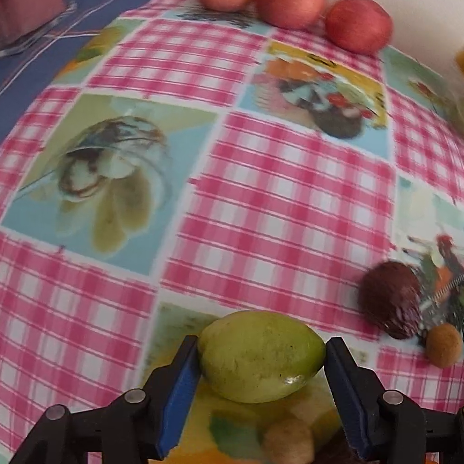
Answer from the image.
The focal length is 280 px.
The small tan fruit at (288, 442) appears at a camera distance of 10 cm.
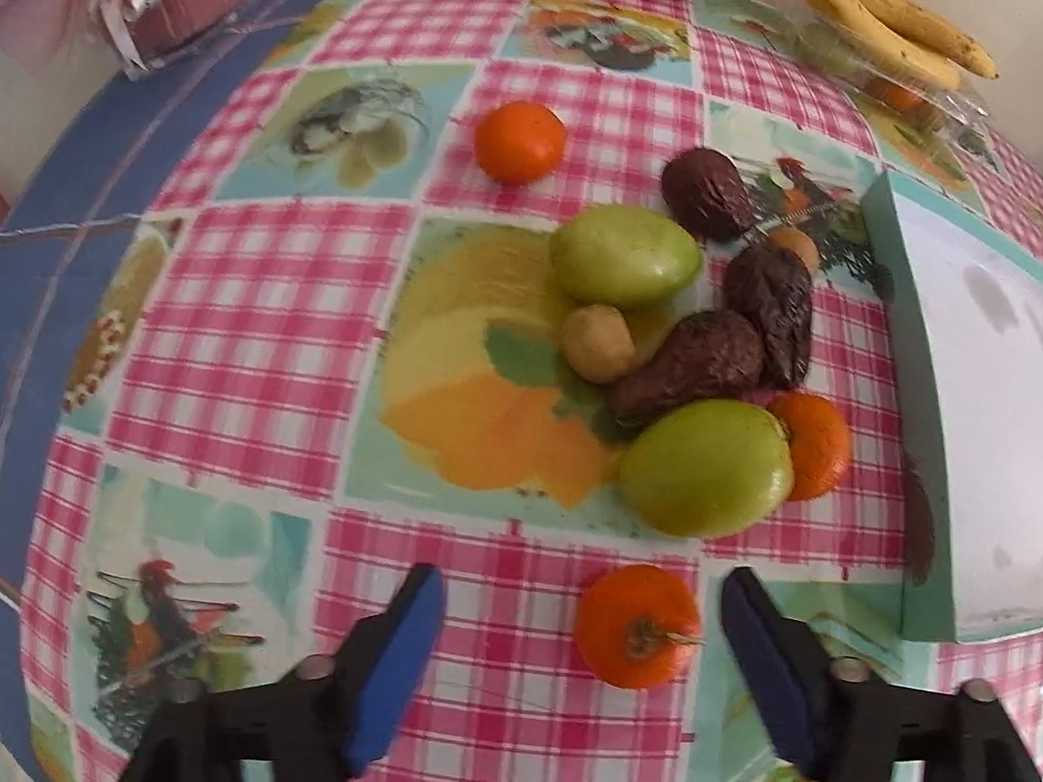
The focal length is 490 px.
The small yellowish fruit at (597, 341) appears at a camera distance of 15 cm.
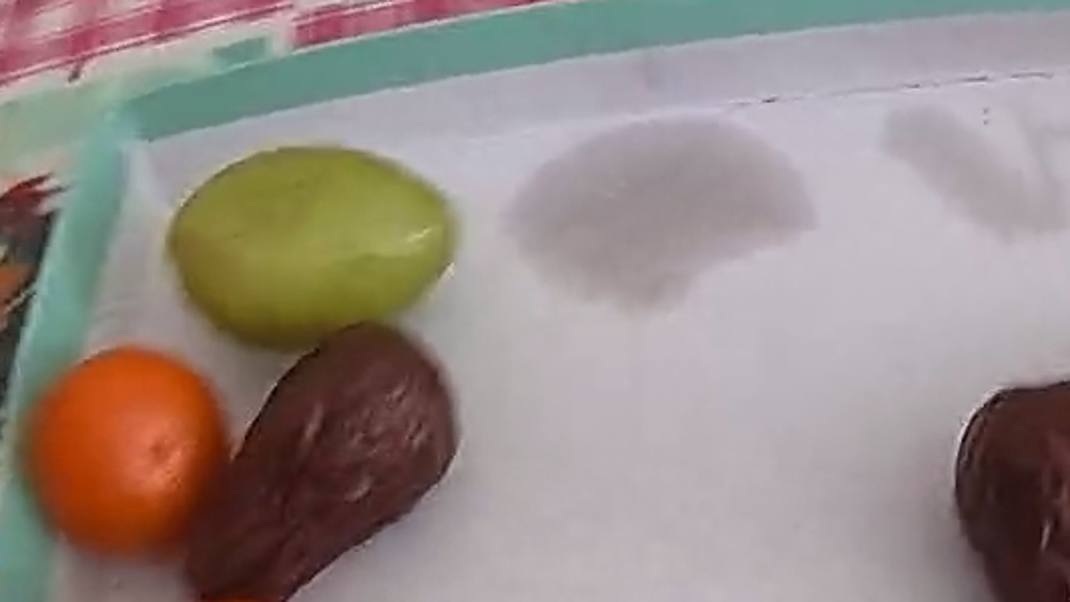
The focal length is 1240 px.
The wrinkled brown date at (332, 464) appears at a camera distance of 18 cm.
